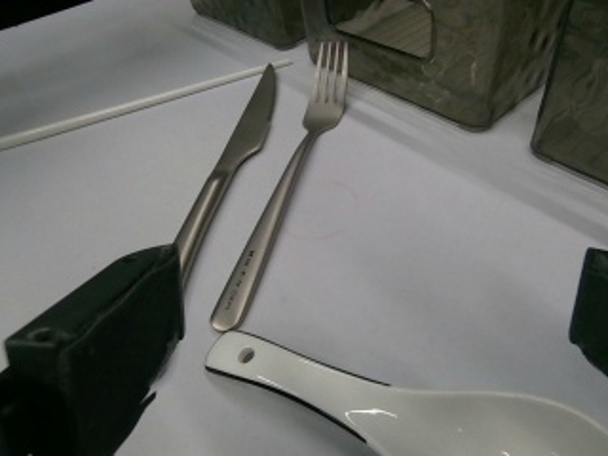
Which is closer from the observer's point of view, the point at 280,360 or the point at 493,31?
the point at 280,360

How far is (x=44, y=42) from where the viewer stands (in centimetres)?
42.7

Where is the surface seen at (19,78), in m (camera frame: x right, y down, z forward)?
(-0.246, -0.130, 0.376)

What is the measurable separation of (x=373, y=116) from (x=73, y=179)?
18.3 cm

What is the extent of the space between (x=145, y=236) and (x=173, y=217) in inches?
0.64

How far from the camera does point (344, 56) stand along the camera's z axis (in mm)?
260

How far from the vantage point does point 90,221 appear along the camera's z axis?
225 mm

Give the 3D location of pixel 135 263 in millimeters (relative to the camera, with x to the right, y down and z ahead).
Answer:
(-30, 6, 78)

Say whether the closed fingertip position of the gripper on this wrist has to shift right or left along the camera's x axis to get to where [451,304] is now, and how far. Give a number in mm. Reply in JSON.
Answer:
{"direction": "right", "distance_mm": 39}

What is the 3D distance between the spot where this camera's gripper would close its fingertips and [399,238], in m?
0.07

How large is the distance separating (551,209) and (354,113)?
0.12 m

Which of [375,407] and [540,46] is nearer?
[375,407]

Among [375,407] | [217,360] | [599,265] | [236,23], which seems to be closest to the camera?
[599,265]

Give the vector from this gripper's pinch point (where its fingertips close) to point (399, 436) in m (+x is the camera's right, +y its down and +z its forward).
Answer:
(0.011, 0.053, 0.005)

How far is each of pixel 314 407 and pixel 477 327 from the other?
6.5cm

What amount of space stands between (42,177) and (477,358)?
0.26 m

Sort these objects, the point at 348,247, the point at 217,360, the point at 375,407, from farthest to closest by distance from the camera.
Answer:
1. the point at 348,247
2. the point at 217,360
3. the point at 375,407

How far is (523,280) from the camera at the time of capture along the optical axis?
15.3 cm

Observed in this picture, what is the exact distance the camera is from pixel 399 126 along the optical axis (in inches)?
9.16

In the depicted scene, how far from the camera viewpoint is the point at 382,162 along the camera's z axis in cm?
21.4

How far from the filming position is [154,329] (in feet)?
0.25

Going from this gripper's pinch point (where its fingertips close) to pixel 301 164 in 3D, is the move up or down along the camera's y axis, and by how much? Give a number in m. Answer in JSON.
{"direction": "up", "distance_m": 0.041}

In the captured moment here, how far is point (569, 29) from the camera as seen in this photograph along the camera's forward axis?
153mm

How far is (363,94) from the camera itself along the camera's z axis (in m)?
0.26

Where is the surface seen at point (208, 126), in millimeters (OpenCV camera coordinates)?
(-61, -65, 268)

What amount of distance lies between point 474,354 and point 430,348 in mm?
15
